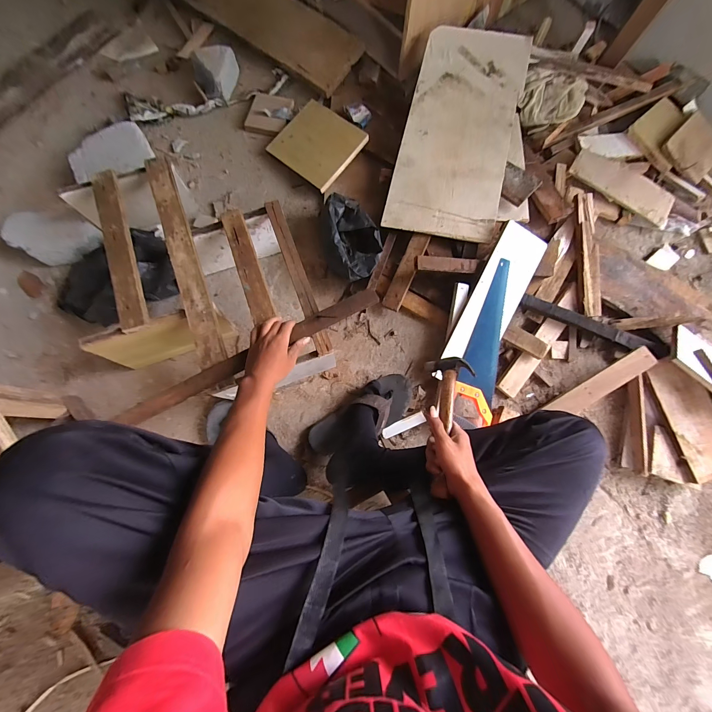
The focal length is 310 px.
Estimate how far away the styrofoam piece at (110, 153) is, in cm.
82.8
